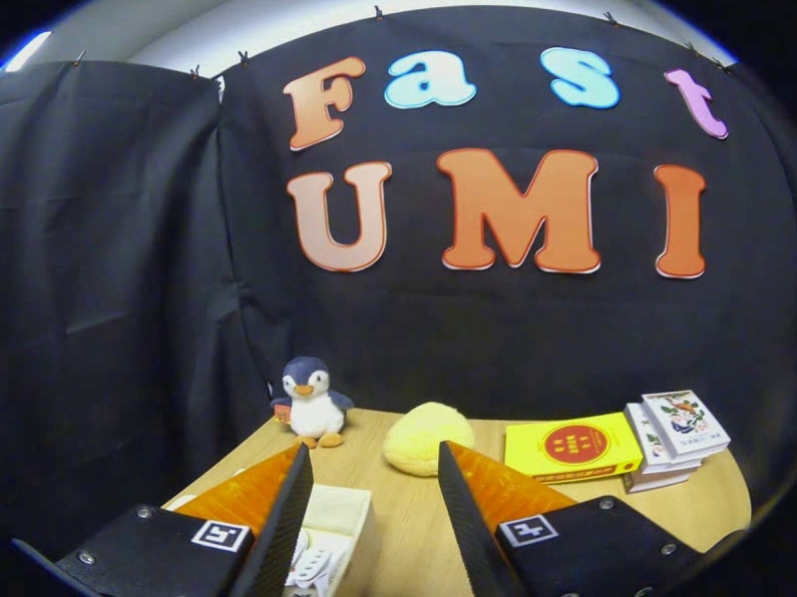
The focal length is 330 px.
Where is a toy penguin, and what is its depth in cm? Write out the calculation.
Location: (313, 403)
Endpoints: (284, 393), (345, 411)
Apparent size = √((345 − 284)² + (411 − 393)²) = 64 px
Physical size ≈ 13.6 cm
Depth = focal length × physical size ÷ apparent size = 330 × 13.6 ÷ 64 = 70.1 cm
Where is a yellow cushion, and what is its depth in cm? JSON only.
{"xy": [427, 437], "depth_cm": 53.4}
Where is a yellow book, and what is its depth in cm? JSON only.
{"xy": [571, 447], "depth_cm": 48.1}
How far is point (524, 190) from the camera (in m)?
0.617
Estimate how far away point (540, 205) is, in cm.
61.3
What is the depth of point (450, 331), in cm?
78.4
